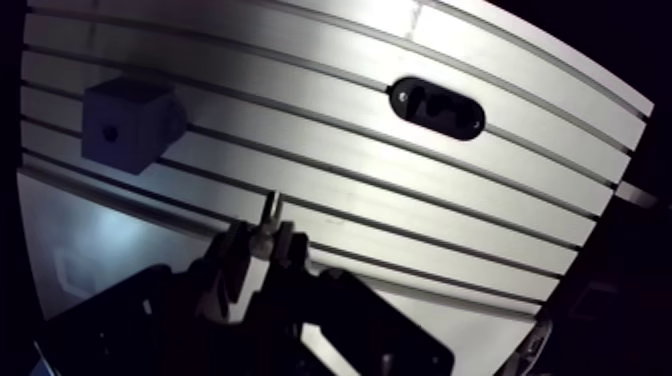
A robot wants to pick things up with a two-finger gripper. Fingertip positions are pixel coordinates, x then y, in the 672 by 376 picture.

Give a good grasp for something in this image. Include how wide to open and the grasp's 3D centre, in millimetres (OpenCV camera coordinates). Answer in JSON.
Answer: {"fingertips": [[423, 146], [457, 70]], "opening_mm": 86, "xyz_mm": [109, -90, 368]}

